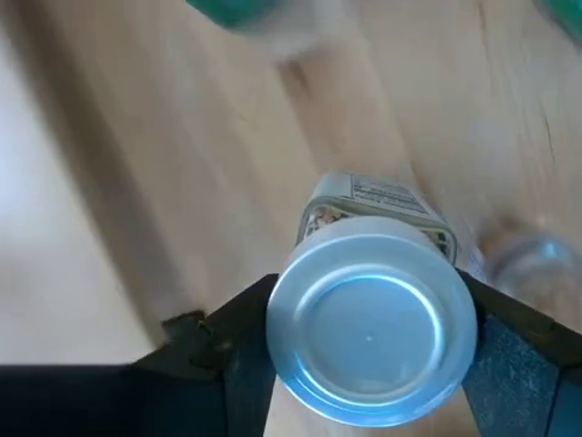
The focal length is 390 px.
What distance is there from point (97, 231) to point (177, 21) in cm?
11.0

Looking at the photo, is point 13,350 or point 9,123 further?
point 13,350

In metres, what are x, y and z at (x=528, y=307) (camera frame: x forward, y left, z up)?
(0.075, -0.048, -0.018)

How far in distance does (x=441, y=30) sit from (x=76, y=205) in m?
0.181

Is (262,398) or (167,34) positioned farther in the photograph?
(167,34)

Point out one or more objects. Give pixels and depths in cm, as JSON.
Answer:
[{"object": "silver lid", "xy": [372, 330], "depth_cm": 7.9}]

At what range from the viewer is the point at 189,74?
205 millimetres

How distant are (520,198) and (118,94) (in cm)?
21.2

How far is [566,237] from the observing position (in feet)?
0.572

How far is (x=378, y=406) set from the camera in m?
0.080

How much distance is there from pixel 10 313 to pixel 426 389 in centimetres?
20.4

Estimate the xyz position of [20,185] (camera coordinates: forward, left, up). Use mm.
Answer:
(186, 122, 15)

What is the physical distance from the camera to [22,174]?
18.5cm

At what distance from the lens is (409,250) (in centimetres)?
7.6

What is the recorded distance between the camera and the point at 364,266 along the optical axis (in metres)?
0.077

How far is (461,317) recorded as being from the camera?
7.5 centimetres

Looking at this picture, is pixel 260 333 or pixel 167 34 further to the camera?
pixel 167 34

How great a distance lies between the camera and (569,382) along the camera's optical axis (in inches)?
2.02
